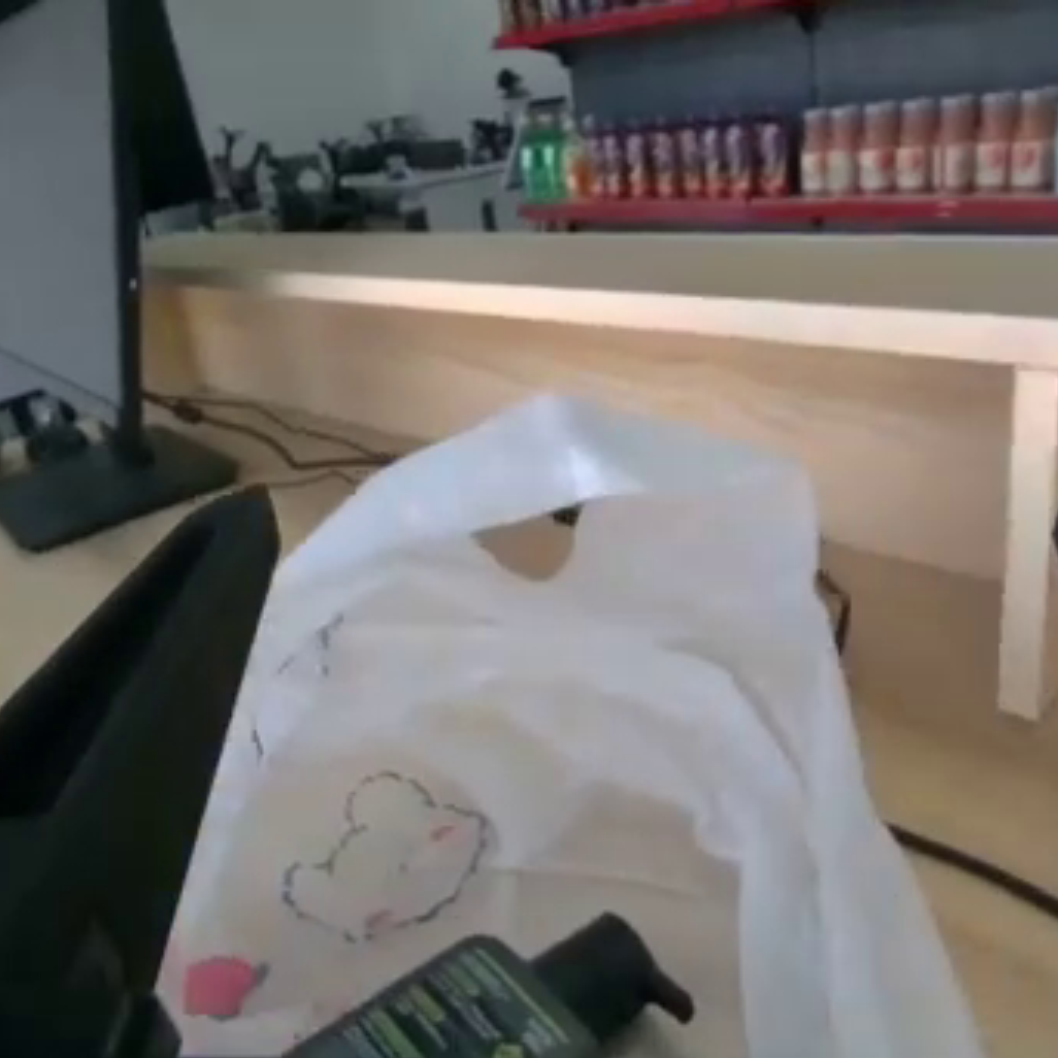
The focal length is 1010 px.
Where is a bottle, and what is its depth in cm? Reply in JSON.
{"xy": [484, 1010], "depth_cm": 29.2}
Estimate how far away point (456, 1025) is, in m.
0.286
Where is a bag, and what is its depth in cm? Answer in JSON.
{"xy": [530, 756], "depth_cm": 39.9}
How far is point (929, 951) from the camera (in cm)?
28.0
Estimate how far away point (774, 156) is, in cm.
229.9
